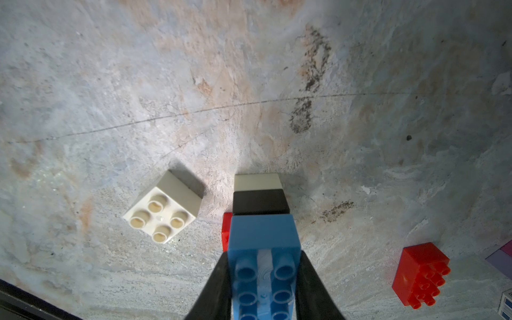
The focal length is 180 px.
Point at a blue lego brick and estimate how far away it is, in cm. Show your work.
Pixel: (264, 247)
Edge pixels: (229, 267), (297, 267)
Span in pixels = 297 - 229 = 68 px
Physical span ~ 3.2 cm
Depth = focal length * physical span / span in pixels = 180 * 3.2 / 68 = 8.5 cm
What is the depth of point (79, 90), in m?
0.097
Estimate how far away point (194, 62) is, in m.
0.099
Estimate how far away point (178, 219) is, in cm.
11.0
